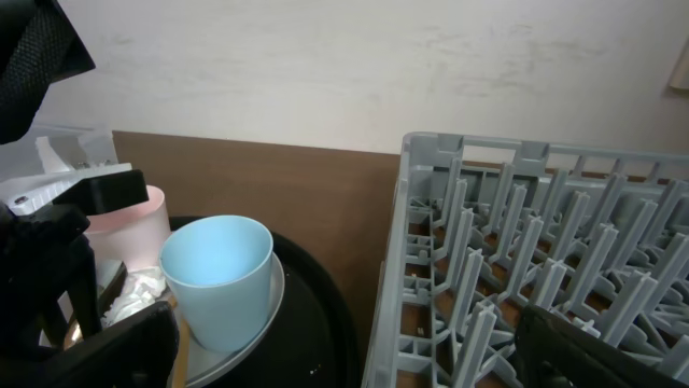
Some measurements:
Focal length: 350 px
**Question:** Hey, how wide's the small blue cup at (216, 253) (cm)? Format: JSON
**Answer:** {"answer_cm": 6.6}

**Question:** Distance of the small blue cup at (216, 253) from the lens (cm)? Format: JSON
**Answer:** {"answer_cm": 27.8}

**Question:** What's the span of the small blue cup at (216, 253) along its longest direction (cm)? Format: JSON
**Answer:** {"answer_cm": 9.8}

**Question:** In this picture, how far from the camera is the pink cup at (127, 232) (cm)? Format: JSON
**Answer:** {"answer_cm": 26.5}

